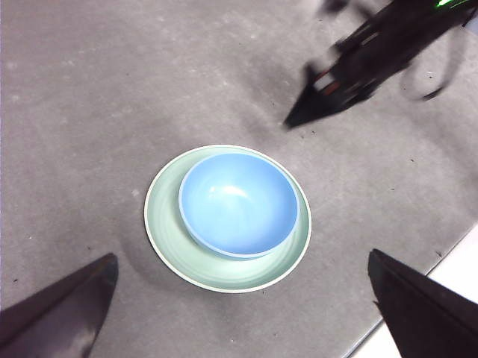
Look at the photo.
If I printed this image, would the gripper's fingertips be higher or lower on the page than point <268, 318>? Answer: The gripper's fingertips are higher in the image.
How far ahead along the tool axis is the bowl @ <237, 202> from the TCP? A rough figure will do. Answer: In the pointing direction, the distance still to close between the jaws and the bowl @ <237, 202> is 29 cm.
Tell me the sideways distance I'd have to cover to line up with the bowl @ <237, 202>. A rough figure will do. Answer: Lining my fingers up with the bowl @ <237, 202> takes a sideways move of 1 cm to the left.
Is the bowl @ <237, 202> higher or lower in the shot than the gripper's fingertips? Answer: The bowl @ <237, 202> is higher in the shot.
